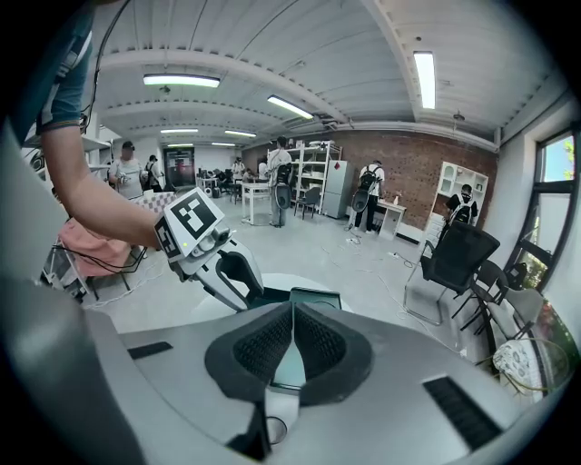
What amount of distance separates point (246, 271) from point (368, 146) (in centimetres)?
484.7

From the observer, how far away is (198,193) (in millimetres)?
176

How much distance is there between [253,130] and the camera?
17.371ft

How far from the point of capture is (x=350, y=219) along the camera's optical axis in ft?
11.92

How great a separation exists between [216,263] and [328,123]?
5.23 m

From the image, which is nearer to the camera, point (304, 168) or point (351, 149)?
point (351, 149)

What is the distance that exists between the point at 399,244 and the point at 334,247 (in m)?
1.86

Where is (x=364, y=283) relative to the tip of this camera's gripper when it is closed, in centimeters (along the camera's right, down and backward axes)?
(99.5, 58.4, -152.7)

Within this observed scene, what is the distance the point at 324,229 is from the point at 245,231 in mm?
1841

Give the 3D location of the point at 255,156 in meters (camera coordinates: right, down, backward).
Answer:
(-1.697, -3.935, -6.190)

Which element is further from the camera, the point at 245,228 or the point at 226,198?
the point at 226,198

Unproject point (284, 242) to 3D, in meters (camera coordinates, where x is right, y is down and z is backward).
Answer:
(-0.094, 0.136, -2.541)

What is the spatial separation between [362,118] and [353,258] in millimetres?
4317

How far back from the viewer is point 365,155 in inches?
139.30

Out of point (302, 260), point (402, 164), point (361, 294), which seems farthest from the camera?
point (402, 164)

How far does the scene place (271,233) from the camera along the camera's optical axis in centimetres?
286.9

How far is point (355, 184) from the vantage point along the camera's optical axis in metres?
4.03

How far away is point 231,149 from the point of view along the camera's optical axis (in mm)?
6191

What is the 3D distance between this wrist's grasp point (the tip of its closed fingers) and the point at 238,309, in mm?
123

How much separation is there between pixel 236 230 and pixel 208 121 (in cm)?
519.2

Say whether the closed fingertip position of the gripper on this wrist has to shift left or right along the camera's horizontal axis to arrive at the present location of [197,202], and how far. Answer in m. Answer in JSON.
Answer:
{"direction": "left", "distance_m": 0.125}

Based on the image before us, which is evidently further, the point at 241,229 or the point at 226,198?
the point at 226,198

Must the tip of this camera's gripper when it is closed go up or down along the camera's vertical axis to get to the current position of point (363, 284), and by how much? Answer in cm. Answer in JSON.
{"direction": "down", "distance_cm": 58.8}

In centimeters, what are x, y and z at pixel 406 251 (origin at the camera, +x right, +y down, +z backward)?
(260.4, 34.5, -252.3)

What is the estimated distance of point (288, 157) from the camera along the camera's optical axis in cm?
260.6

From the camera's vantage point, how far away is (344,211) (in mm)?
4353

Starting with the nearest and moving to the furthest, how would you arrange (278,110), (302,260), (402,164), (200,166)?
(302,260)
(402,164)
(278,110)
(200,166)
